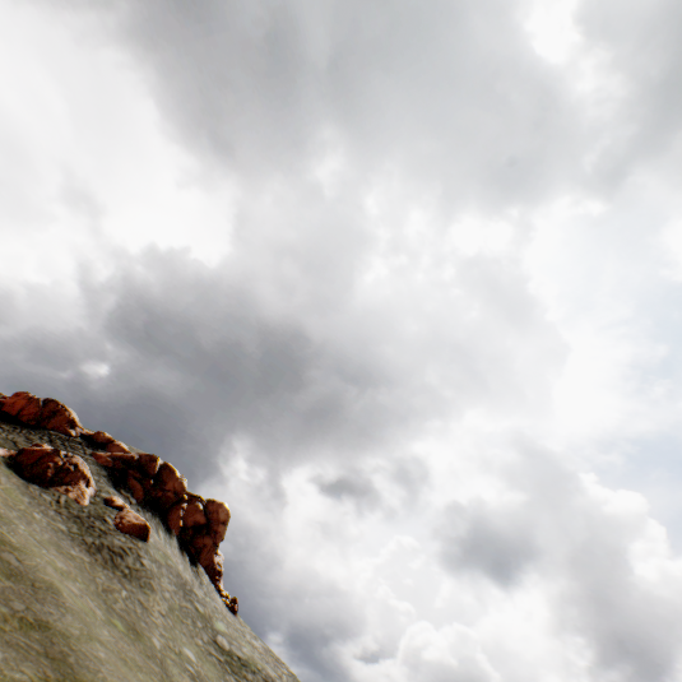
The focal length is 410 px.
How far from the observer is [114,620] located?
20817mm

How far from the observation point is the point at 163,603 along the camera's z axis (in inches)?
1083

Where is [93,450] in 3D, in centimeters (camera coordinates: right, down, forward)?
(-2505, 1107, 4235)

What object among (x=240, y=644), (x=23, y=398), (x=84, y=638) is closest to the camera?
(x=84, y=638)

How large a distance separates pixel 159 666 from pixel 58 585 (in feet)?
21.5

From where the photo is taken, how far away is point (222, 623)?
109 ft

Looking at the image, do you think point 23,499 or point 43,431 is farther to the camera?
point 43,431

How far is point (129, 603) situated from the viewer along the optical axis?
2411 cm

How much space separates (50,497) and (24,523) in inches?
289

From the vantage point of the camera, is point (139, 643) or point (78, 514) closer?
point (139, 643)

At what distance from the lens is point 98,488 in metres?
35.1

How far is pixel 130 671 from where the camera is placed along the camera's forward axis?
16781 millimetres

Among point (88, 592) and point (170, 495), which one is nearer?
point (88, 592)

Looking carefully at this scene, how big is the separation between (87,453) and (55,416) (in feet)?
21.8

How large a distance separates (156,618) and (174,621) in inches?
84.0

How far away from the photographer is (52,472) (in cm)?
3208

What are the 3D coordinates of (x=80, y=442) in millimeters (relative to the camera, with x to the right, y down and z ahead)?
(-26662, 10418, 42851)

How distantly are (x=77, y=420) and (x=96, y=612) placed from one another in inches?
1234

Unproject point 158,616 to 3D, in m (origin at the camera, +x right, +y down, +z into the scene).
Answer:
(-11.02, 16.65, 25.63)

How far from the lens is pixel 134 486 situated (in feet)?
132

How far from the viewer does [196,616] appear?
30.3 metres

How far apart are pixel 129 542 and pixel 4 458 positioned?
11.3 metres

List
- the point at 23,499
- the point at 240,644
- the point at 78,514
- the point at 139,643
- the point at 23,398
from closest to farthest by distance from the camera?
the point at 139,643, the point at 23,499, the point at 78,514, the point at 240,644, the point at 23,398
